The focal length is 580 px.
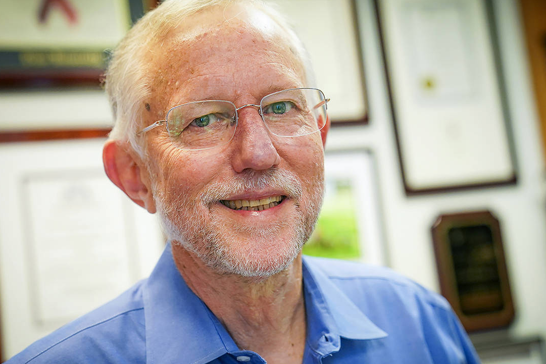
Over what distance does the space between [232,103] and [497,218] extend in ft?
4.85

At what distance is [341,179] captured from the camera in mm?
1985

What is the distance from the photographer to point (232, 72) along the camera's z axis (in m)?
0.95

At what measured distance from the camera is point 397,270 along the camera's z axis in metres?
2.01

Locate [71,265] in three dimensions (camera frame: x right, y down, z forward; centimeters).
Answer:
(-58, 24, 169)

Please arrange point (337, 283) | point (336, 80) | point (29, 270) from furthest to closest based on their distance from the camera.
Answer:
point (336, 80) → point (29, 270) → point (337, 283)

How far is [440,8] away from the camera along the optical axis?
2158mm

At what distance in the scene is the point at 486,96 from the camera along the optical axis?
7.10 ft

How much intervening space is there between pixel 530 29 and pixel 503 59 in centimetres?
15

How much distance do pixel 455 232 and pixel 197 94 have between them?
1391 millimetres

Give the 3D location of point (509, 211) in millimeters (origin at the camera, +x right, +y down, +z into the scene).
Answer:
(875, 108, 2149)

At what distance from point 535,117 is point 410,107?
0.53 meters

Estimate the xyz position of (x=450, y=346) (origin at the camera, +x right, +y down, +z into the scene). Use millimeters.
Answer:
(348, 323, 1145)

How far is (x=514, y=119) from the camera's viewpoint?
221 centimetres

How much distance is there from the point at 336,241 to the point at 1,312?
3.38 feet

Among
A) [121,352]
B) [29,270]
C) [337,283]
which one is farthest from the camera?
[29,270]

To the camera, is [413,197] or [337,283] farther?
[413,197]

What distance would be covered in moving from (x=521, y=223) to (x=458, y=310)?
429 millimetres

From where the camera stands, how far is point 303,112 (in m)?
1.04

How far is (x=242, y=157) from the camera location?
932 millimetres

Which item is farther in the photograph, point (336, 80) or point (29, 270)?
point (336, 80)

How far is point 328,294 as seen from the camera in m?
1.10
